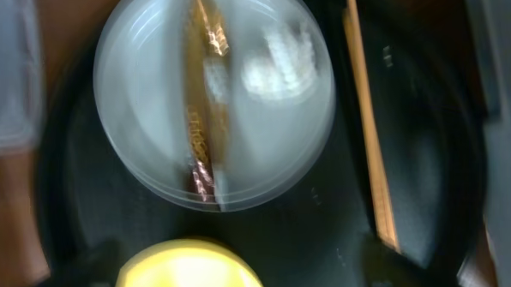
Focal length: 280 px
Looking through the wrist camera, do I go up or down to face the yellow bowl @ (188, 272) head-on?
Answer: Down.
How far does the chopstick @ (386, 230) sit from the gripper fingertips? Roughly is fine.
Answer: 19 cm.
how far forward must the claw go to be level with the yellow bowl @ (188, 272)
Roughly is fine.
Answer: 8 cm.
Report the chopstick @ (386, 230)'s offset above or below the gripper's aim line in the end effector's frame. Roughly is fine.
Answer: 9 cm down.
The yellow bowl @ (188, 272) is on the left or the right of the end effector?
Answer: Left.
